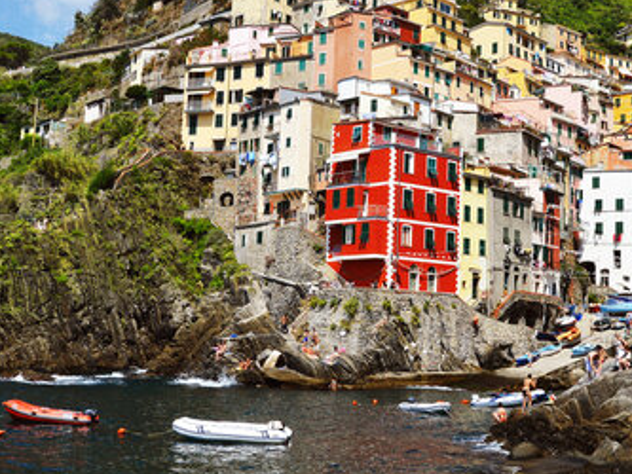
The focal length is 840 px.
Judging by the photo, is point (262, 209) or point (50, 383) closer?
point (50, 383)

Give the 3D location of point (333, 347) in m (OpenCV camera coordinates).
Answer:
(1.24, 7.79, 59.42)

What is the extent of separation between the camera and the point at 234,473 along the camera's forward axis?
30901mm

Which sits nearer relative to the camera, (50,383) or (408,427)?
(408,427)

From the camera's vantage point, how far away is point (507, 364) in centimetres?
6357

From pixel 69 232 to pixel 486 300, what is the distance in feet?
117

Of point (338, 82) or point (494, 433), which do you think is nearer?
point (494, 433)

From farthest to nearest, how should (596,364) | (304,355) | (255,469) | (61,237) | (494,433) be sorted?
1. (61,237)
2. (304,355)
3. (596,364)
4. (494,433)
5. (255,469)

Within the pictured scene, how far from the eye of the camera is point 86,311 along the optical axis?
227ft

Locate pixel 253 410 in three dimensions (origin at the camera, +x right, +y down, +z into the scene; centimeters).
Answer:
(-329, 923, 4551)

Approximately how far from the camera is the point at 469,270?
227 feet

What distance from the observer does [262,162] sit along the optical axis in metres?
75.5

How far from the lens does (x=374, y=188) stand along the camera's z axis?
65300mm

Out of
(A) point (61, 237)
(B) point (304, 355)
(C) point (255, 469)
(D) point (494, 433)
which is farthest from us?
(A) point (61, 237)

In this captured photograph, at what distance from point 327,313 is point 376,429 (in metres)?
21.1

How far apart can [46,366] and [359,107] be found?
33.6 m

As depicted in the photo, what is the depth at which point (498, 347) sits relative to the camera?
2510 inches

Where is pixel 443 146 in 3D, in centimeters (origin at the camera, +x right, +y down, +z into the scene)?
(1147, -813, 7466)

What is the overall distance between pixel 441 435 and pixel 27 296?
4256 cm

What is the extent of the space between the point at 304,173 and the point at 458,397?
86.9 feet

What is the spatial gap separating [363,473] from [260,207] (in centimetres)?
4694

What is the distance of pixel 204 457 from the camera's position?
3387 centimetres

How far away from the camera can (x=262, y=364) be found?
5775 centimetres
